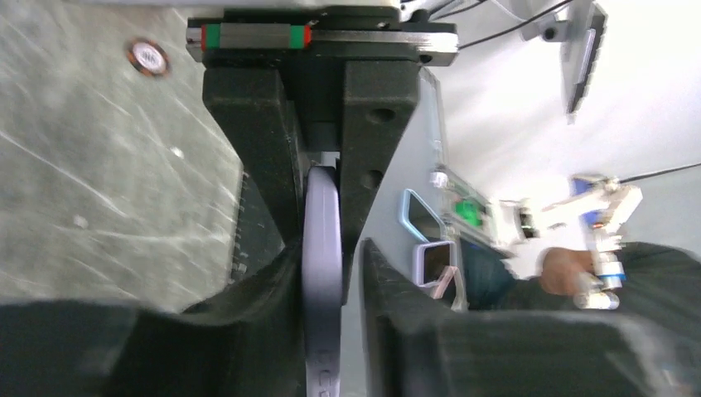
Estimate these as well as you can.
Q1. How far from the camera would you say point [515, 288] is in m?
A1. I'd estimate 1.081 m.

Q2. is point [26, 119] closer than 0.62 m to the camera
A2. Yes.

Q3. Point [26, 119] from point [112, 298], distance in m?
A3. My estimate is 0.148 m.

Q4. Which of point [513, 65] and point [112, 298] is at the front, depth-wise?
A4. Pretty sure it's point [112, 298].

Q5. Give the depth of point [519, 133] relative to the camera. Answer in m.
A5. 1.562 m.

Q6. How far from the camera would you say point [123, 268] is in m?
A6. Maybe 0.288 m.

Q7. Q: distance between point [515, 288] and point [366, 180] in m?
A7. roughly 1.107 m

